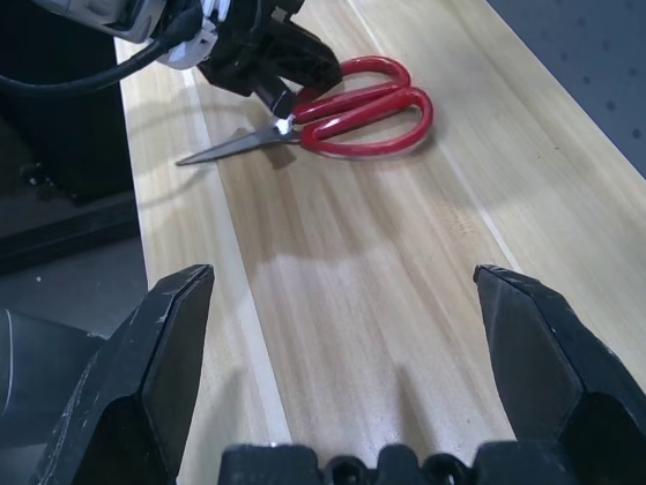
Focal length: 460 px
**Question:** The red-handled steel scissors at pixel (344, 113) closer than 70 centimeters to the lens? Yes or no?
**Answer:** Yes.

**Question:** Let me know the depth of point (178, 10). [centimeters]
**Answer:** 23.4 centimeters.

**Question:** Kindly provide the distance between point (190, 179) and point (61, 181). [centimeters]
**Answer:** 81.1 centimeters.

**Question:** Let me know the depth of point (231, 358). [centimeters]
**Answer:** 22.2 centimeters.

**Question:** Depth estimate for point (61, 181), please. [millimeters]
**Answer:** 942 millimeters.

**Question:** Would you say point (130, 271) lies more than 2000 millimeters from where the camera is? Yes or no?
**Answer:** No.

